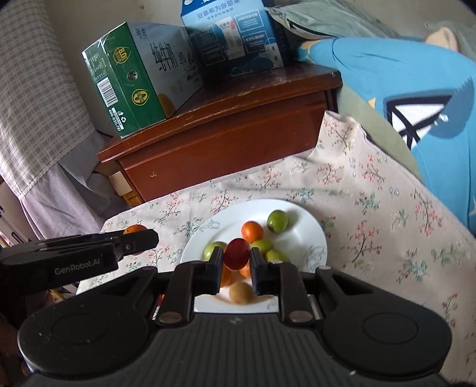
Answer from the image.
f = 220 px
What's the grasp width for the green fruit @ (277, 221)? Approximately 1.2 inches.
What's the grasp width for the small orange fruit @ (251, 231)? Approximately 1.2 inches.
Which of the small orange fruit @ (251, 231) and the brown kiwi-like fruit @ (241, 292) is at the greater distance from the camera? The small orange fruit.
the floral tablecloth @ (372, 214) or the small red tomato @ (236, 254) nearer to camera The small red tomato.
Could you tell me how far apart the brown kiwi-like fruit @ (241, 292) and the floral tablecloth @ (372, 214) really are? Approximately 8.4 inches.
